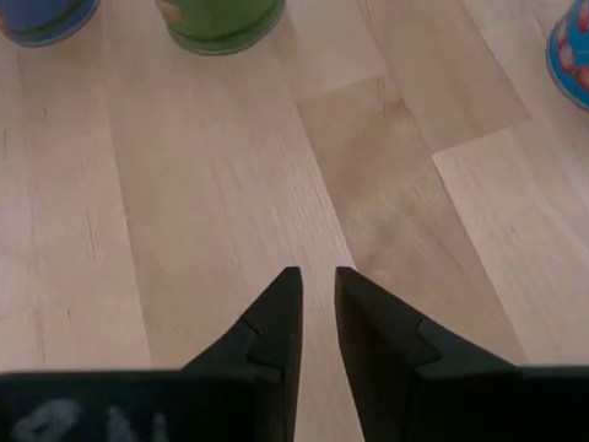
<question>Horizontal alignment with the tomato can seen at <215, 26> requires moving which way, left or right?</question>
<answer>Left</answer>
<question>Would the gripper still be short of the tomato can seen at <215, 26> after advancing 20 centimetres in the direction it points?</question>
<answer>No</answer>
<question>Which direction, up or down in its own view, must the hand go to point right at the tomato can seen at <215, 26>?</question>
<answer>Up</answer>
